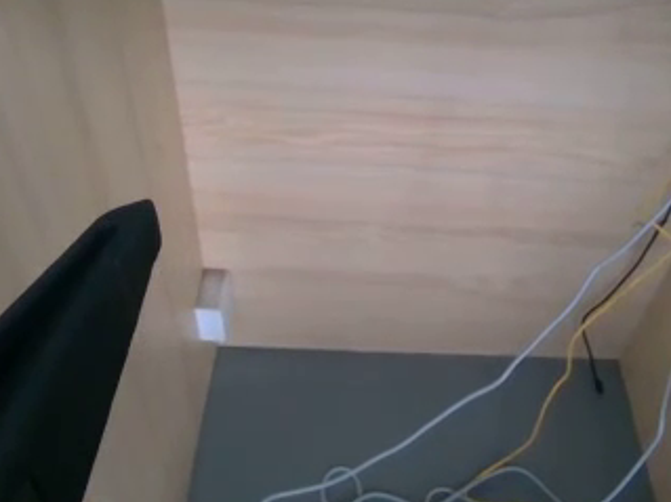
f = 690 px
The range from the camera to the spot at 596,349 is 48.0 in.
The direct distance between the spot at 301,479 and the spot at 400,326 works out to 11.6 in.
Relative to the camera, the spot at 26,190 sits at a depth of 19.0 in.
